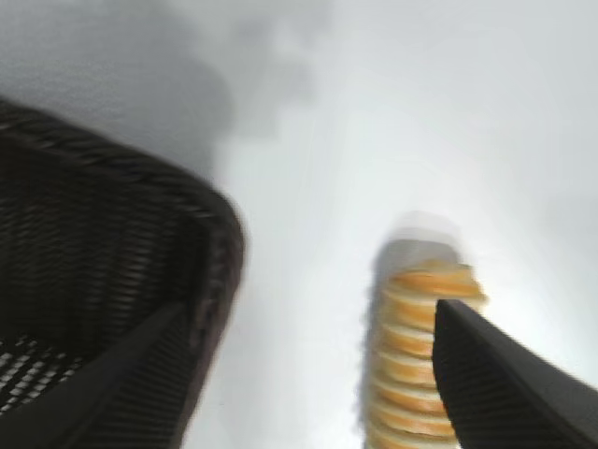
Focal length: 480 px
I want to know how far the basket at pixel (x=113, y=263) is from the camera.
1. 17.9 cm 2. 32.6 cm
2
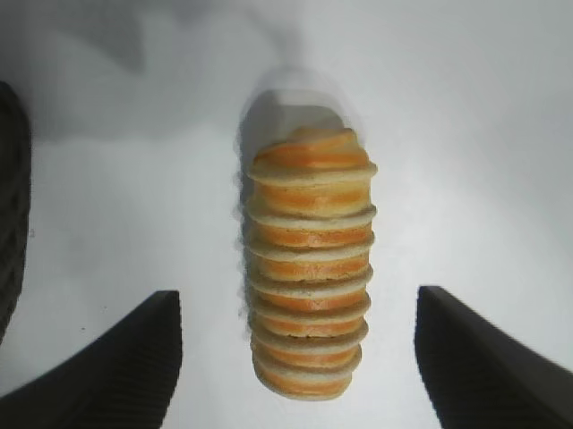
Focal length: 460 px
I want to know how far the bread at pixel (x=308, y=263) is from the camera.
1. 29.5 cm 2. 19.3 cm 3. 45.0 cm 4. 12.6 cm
2
